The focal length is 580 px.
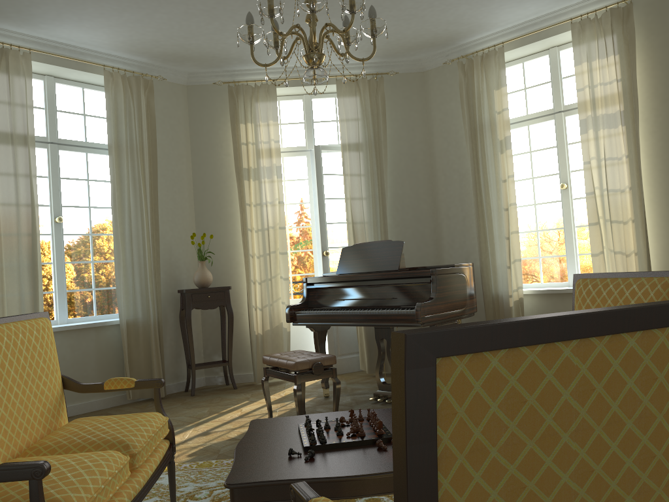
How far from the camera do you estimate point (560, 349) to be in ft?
3.03

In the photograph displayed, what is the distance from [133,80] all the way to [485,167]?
3.84 meters

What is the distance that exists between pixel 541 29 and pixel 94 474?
18.3ft

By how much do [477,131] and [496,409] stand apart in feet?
18.7

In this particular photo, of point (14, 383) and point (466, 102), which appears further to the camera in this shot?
point (466, 102)

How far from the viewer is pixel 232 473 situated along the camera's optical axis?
206cm

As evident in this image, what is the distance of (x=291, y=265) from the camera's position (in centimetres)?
706

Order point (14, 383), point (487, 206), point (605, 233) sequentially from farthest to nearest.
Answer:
1. point (487, 206)
2. point (605, 233)
3. point (14, 383)

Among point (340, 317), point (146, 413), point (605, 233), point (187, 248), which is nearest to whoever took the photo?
point (146, 413)

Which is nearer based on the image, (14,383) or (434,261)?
(14,383)

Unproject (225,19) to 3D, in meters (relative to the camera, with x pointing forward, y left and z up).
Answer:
(5.38, 1.02, 2.15)

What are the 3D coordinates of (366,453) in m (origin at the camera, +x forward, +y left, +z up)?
(2.19, -0.12, -0.76)

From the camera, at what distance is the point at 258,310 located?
6.51 m

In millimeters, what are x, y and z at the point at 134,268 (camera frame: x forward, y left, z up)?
(5944, 2048, -178)

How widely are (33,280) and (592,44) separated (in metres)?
5.53

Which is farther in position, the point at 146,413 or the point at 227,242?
the point at 227,242

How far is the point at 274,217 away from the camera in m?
6.61

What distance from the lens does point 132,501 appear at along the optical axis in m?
2.18

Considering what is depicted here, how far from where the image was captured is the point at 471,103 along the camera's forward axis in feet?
20.6

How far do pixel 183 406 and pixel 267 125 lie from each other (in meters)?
3.18

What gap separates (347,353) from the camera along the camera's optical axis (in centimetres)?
682

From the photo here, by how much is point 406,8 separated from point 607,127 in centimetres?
217

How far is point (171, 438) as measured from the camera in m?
2.95
